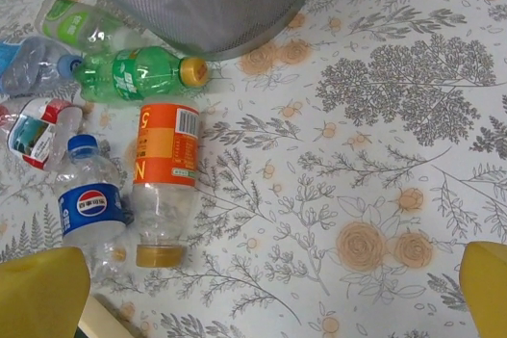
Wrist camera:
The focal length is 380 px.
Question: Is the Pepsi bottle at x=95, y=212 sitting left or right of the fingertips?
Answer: Left

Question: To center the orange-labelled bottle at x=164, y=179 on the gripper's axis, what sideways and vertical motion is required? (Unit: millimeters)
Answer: Left: 95 mm, then down: 119 mm

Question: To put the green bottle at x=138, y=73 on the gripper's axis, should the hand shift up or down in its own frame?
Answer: Down

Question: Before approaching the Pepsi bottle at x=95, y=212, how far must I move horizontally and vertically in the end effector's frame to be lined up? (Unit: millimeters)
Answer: Left: 166 mm, then down: 158 mm

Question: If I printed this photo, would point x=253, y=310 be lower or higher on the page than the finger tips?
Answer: Lower

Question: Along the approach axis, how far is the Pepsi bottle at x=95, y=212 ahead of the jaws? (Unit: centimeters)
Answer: 21.7 cm

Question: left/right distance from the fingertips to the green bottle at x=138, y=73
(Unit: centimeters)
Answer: Left: 13.7 cm

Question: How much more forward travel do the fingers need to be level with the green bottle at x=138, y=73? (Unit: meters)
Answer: 0.307 m

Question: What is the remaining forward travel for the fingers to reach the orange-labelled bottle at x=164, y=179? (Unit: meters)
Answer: 0.214 m

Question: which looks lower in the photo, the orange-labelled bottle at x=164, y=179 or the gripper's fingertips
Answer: The gripper's fingertips

